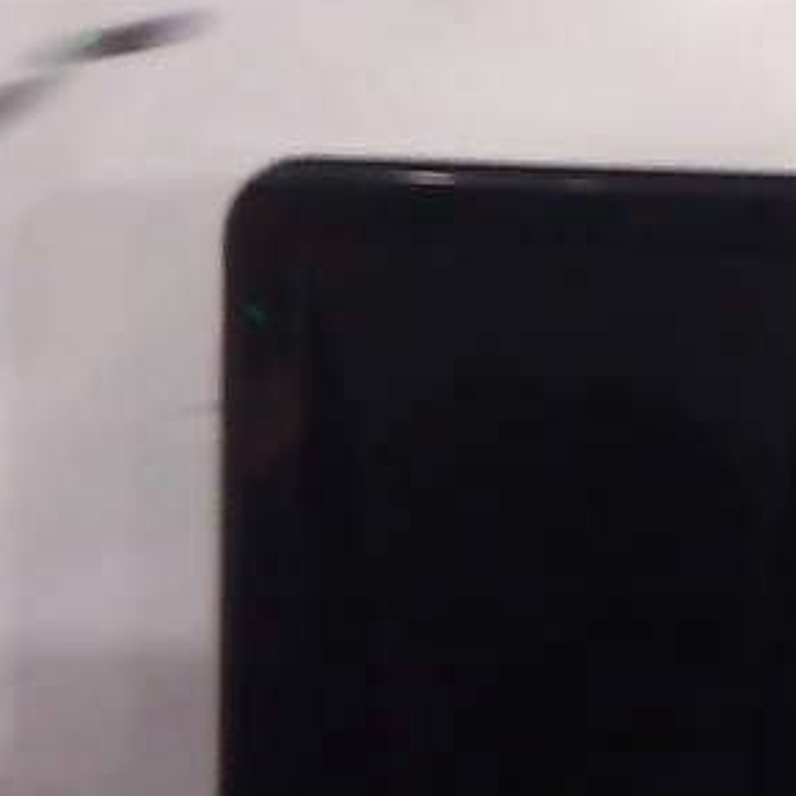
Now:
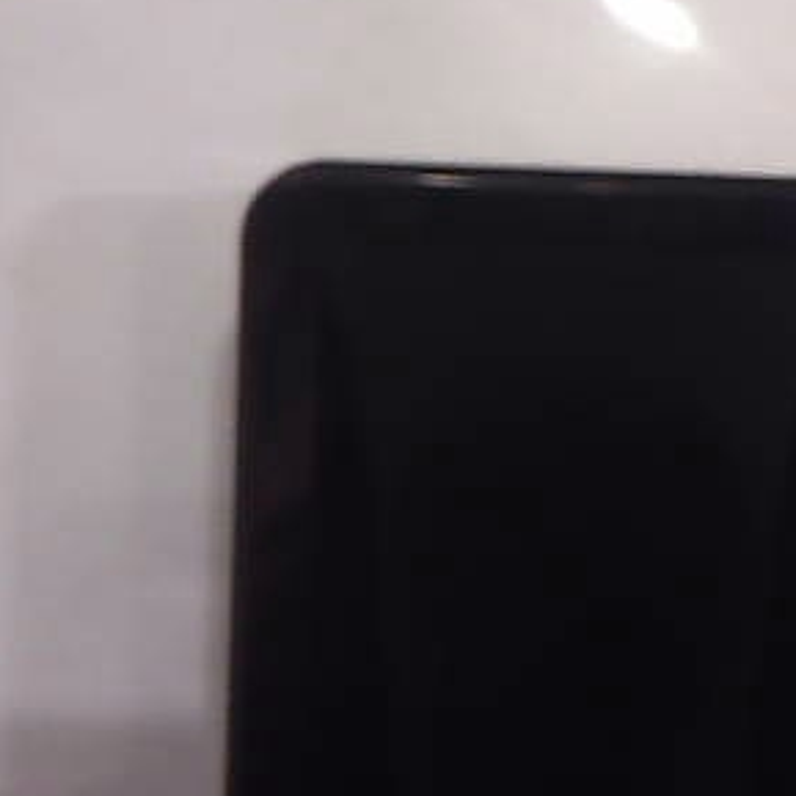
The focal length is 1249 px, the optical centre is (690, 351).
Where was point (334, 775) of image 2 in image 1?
moved
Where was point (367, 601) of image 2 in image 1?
moved
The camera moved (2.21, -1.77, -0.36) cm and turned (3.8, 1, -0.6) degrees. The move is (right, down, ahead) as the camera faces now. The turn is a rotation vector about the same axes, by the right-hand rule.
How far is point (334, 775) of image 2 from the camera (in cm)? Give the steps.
Same point in image 1: it moved, so can't triangulate
Depth ≈ 9.4 cm
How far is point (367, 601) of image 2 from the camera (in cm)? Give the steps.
Same point in image 1: it moved, so can't triangulate
Depth ≈ 9.7 cm
